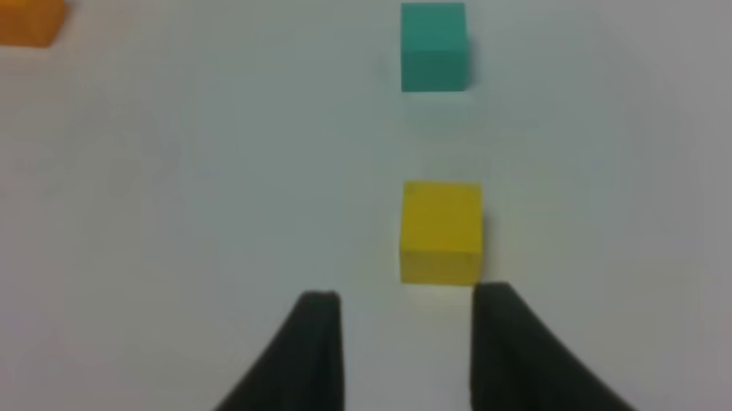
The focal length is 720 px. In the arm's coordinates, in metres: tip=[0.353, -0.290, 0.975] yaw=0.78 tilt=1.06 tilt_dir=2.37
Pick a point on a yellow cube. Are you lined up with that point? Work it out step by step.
Yellow cube: at (440, 233)
Where the gripper would land if lowered straight down: below the image
Offset right in the image ≈ 0.023 m
Offset up in the image ≈ 0.129 m
Image right, in the arm's axes = (cos(yaw), sin(yaw)) = (cos(0.78), sin(0.78)) = (0.711, 0.703)
Image up, in the arm's axes = (-sin(yaw), cos(yaw)) = (-0.703, 0.711)
Move = offset right * image right + offset up * image up = 0.023 * (0.711, 0.703) + 0.129 * (-0.703, 0.711) = (-0.074, 0.108) m
New position = tip + move = (0.353, -0.290) + (-0.074, 0.108) = (0.279, -0.182) m
Length of the move = sqrt((-0.074)^2 + 0.108^2) = 0.131 m
Lined up (within 0.02 m)? 0.131 >= 0.02, so no
